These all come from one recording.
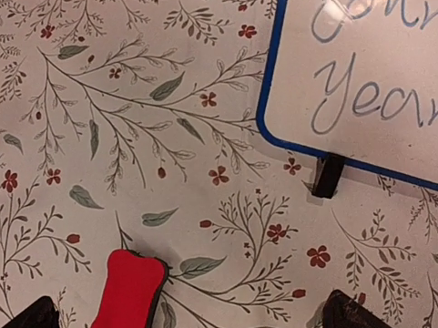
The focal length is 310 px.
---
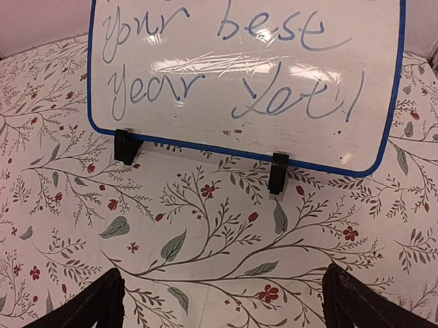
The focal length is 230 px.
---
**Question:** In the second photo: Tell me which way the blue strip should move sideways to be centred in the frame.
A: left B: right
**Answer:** B

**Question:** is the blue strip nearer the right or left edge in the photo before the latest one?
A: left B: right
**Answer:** B

